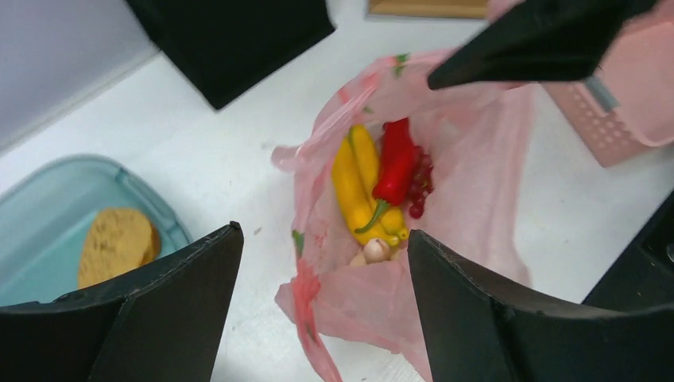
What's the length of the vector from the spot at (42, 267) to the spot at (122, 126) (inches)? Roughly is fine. 9
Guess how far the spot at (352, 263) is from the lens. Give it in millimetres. 430
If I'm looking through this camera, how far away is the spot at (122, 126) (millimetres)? 525
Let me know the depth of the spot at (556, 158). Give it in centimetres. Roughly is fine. 49
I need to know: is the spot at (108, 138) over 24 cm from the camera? Yes.
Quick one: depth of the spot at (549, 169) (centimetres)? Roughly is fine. 49
